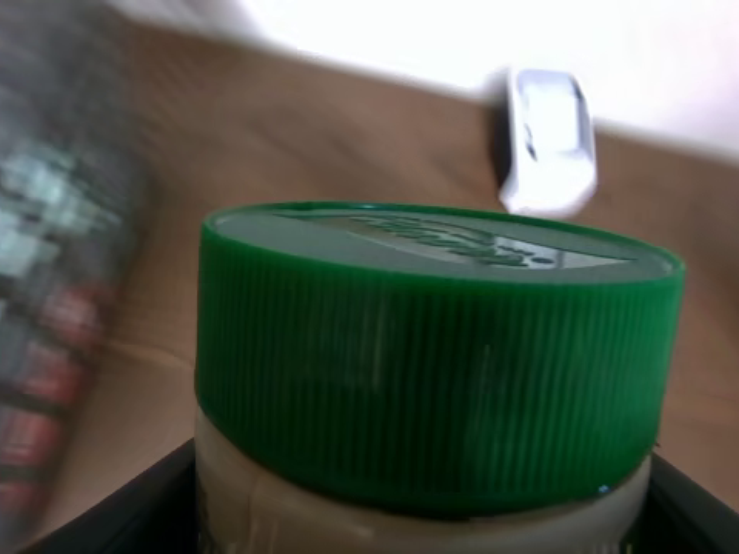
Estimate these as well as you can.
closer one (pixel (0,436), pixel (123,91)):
Pixel (0,436)
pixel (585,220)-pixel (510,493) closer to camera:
Pixel (510,493)
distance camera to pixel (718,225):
0.60 meters
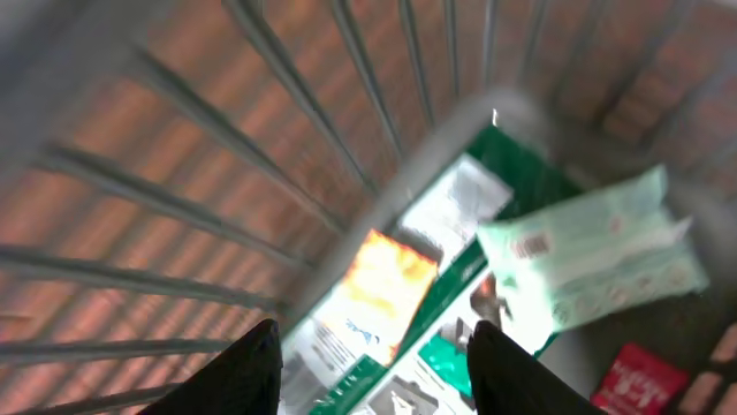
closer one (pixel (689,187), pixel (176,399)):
Pixel (176,399)
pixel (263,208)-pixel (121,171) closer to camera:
Pixel (121,171)
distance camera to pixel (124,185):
0.13 meters
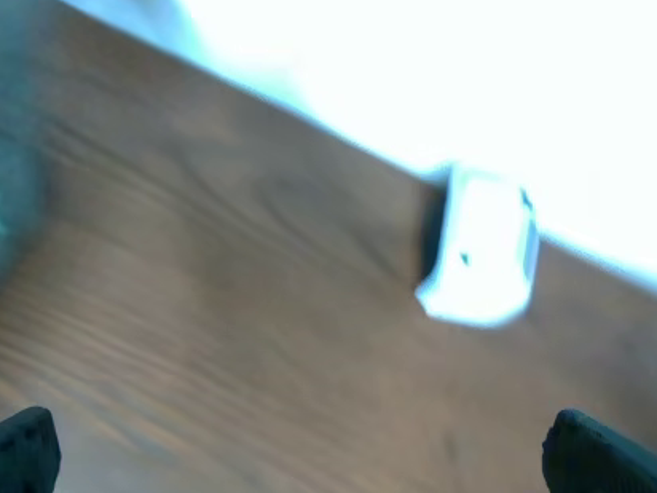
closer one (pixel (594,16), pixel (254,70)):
Pixel (594,16)
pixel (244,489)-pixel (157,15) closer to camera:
Pixel (244,489)
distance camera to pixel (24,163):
0.39 meters
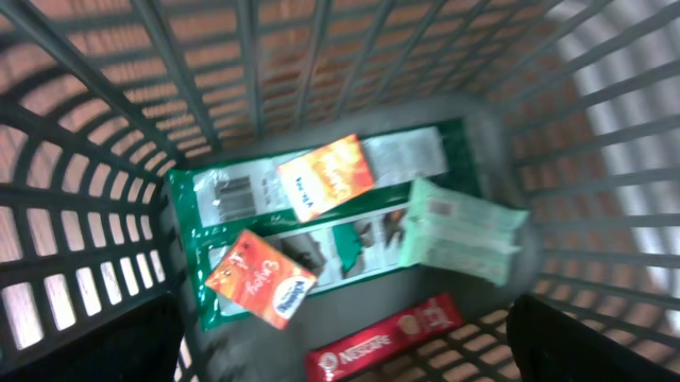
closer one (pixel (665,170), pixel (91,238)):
Pixel (91,238)
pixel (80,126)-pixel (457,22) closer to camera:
Pixel (80,126)
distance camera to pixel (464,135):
0.37 meters
